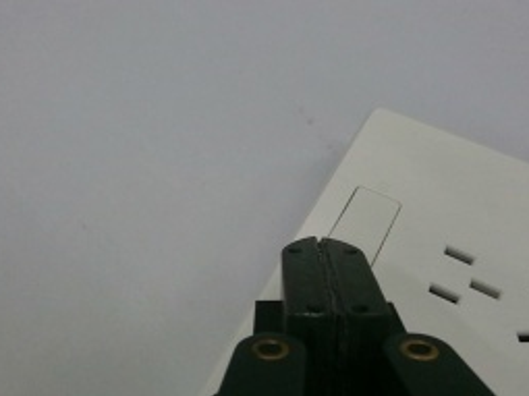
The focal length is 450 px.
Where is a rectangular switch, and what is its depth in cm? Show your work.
Pixel: (366, 220)
Edges: (343, 208), (386, 234)
Apparent span = sqrt((386 - 343)**2 + (234 - 208)**2) = 50 px
Physical span ~ 1.4 cm
Distance = focal length * physical span / apparent span = 450 * 1.4 / 50 = 12.6 cm
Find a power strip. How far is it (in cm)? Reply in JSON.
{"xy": [505, 239], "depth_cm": 12.3}
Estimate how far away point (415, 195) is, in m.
0.130
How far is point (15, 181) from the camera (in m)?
0.162
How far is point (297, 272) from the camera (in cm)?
8.8
